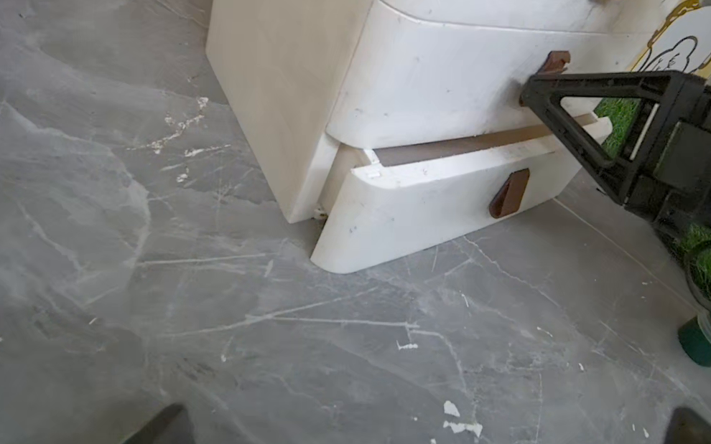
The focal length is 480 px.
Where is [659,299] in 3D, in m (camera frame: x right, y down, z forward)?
(0.260, 0.062, 0.387)

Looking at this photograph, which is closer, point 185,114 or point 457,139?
point 457,139

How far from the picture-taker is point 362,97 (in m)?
0.230

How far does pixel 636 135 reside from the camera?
0.249 m

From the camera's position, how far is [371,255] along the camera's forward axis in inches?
11.78

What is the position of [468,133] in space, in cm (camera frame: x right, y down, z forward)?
(7.3, -5.3, 29.4)

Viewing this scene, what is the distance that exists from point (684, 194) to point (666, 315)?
0.661ft

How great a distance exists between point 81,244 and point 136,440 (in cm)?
19.7

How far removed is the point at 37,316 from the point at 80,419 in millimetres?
49

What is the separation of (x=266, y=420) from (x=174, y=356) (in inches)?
2.02

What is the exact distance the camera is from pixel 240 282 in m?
0.278

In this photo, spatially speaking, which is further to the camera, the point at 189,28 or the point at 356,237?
the point at 189,28

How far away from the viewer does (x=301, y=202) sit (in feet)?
0.974

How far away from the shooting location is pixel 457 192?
0.966ft

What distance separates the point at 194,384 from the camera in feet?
0.795

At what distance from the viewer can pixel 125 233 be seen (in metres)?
0.275

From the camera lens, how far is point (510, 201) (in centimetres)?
33.8

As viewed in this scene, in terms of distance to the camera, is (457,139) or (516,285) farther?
(516,285)

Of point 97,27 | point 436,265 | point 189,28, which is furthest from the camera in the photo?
point 189,28

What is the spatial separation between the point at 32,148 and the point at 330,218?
165 millimetres

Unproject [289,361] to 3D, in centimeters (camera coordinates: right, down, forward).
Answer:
(-3.1, 6.4, 26.2)

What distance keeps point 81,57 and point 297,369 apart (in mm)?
242

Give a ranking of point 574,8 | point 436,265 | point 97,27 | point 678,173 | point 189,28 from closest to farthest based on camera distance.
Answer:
1. point 678,173
2. point 574,8
3. point 436,265
4. point 97,27
5. point 189,28
